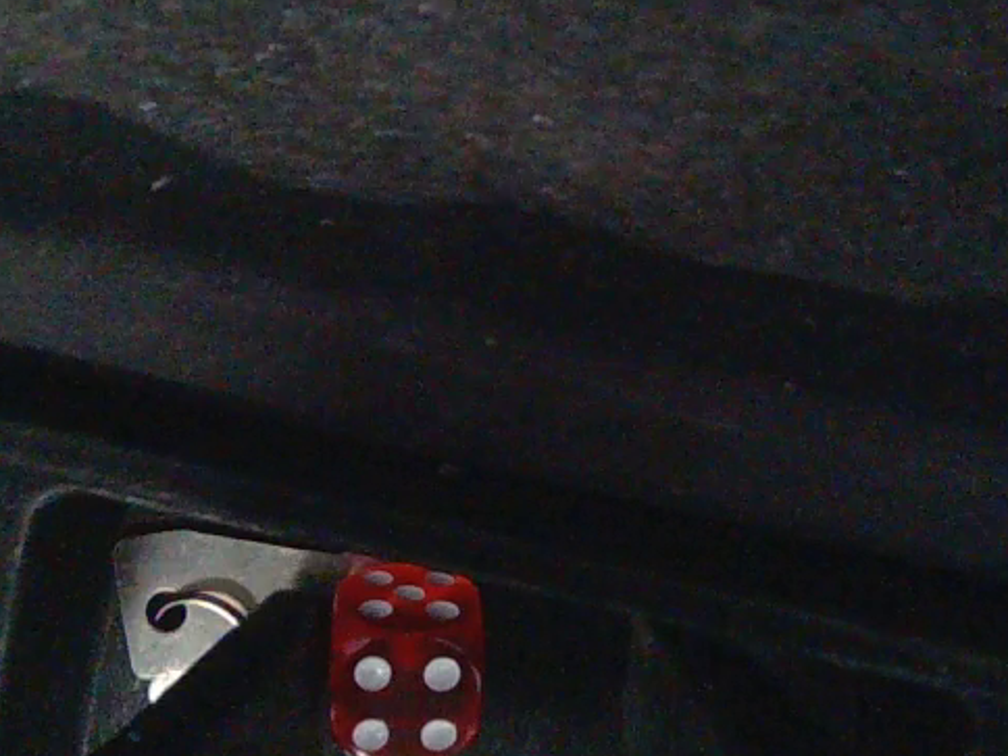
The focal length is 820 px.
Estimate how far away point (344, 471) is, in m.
0.064
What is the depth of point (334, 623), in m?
0.086
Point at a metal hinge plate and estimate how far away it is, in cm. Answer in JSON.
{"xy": [194, 602], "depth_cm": 9.7}
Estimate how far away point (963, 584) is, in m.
0.065
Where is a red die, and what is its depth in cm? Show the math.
Position in the image: (405, 661)
Edge pixels: (330, 663), (484, 663)
Size in the image = 484 - 330 = 154 px
Physical size ≈ 1.6 cm
Distance from the camera = focal length · physical size / size in the image = 820 · 1.6 / 154 = 8.5 cm
